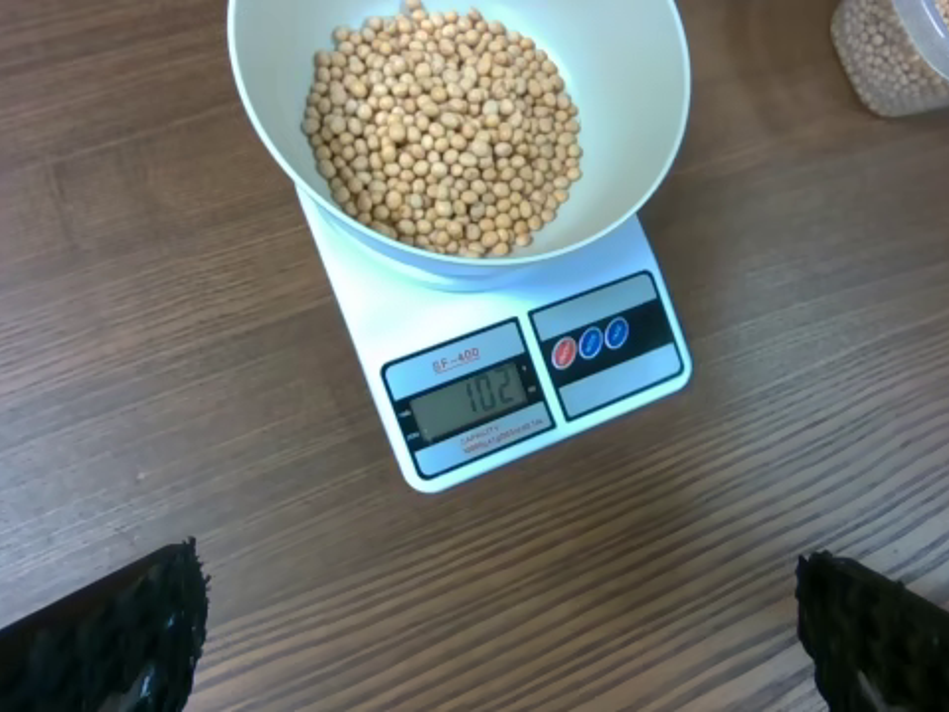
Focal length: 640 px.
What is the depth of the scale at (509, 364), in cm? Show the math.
Real span: about 14.9 cm
Edges: (356, 347), (645, 240)
Apparent span = sqrt((645 - 356)^2 + (347 - 240)^2) = 308 px
Distance from the camera = focal length * real span / apparent span = 640 * 14.9 / 308 = 31.0 cm
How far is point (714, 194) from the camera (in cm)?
35.9
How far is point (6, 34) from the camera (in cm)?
29.5
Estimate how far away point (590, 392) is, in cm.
30.9
